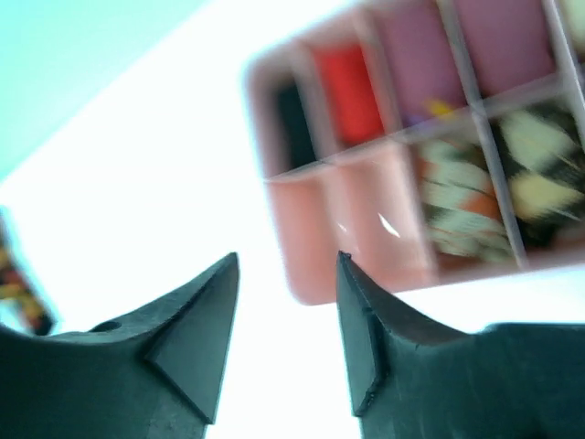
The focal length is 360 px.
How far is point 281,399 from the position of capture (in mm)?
412

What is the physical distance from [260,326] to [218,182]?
182 mm

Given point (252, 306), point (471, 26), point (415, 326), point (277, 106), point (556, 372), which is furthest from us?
point (252, 306)

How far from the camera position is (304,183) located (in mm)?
357

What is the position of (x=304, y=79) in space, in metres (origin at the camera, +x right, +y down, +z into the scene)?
(0.005, -0.130, 0.336)

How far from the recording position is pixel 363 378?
3.63 inches

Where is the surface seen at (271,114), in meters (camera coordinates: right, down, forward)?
(-0.028, -0.101, 0.353)

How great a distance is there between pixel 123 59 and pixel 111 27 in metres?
0.059

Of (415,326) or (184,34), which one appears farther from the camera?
(184,34)

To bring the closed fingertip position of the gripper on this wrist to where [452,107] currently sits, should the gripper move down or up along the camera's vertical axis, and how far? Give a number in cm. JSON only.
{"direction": "up", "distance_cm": 10.3}

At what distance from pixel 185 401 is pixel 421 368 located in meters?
0.063

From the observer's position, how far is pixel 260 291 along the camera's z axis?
422 millimetres

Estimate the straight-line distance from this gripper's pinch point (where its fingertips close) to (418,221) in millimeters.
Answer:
169

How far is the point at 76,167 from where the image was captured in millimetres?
584

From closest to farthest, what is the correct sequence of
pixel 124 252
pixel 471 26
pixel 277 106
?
pixel 471 26 → pixel 277 106 → pixel 124 252

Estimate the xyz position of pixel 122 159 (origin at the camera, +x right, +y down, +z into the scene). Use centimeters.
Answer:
(-26.5, -8.6, 53.2)

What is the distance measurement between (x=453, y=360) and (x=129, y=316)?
7.1 centimetres

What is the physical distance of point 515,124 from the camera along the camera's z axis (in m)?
0.257

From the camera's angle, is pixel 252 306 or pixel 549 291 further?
pixel 252 306

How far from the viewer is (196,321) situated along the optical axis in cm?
9.5

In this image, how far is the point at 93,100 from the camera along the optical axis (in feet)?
1.770

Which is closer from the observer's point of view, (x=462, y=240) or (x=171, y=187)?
(x=462, y=240)

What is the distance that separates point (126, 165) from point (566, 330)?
575mm

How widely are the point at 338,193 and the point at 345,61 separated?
0.117 meters

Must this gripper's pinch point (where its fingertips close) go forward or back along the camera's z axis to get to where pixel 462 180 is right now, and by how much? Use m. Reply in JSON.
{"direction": "forward", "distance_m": 0.117}

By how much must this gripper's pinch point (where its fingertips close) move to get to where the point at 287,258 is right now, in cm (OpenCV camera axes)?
(-0.6, 1.8, 17.7)

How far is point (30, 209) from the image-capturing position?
2.131 ft
